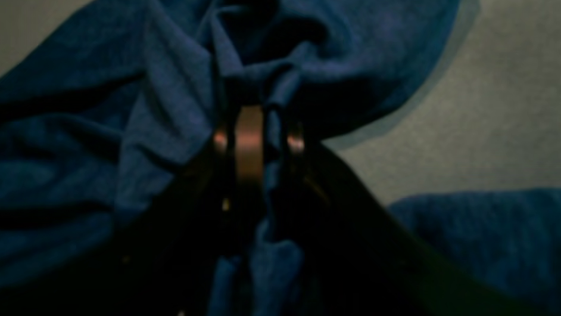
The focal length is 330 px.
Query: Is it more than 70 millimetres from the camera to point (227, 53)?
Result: Yes
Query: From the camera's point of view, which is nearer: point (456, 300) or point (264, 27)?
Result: Point (456, 300)
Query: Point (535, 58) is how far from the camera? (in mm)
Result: Around 116 millimetres
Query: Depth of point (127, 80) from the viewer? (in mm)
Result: Around 155 millimetres
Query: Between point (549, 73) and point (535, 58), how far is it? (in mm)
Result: Around 7 millimetres
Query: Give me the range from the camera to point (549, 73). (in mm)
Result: Around 113 millimetres
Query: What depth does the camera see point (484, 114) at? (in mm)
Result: Around 114 millimetres
